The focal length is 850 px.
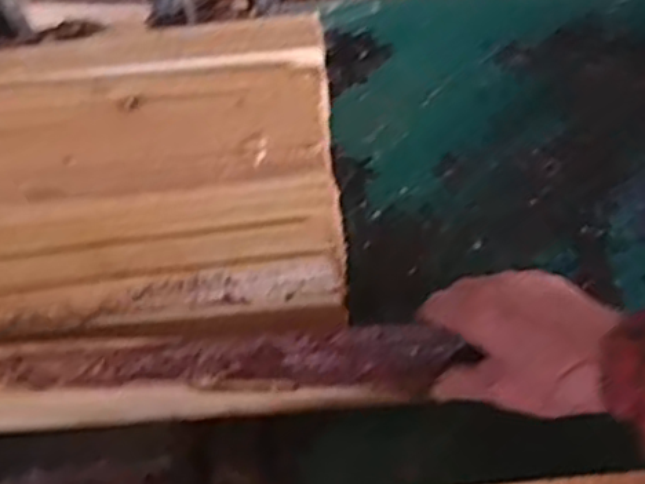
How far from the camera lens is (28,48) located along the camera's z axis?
640 millimetres

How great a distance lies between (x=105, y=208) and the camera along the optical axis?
55.1 centimetres

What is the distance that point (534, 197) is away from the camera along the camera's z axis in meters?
0.653

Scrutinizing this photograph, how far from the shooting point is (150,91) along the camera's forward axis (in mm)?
610

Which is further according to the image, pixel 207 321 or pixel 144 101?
pixel 144 101

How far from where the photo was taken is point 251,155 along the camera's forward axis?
56.8cm

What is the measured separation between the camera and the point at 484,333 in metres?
0.471

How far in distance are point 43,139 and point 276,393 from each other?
0.226 meters

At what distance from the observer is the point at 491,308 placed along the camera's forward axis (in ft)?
1.538

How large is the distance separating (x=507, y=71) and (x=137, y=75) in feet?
1.037

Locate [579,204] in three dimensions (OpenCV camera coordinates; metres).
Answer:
(0.199, -0.028, 0.644)

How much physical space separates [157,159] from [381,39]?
11.40 inches

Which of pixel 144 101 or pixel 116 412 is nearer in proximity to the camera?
pixel 116 412

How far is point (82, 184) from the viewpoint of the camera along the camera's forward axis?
562mm

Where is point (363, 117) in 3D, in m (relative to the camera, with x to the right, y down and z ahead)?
(0.034, -0.104, 0.710)

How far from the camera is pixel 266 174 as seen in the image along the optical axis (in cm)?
55.9

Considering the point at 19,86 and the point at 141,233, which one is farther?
the point at 19,86

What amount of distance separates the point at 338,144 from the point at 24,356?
0.967 ft

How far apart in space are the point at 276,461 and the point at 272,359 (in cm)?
9.9

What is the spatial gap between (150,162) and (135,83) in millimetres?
79

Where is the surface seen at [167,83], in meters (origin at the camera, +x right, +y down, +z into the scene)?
(-0.108, -0.112, 0.614)
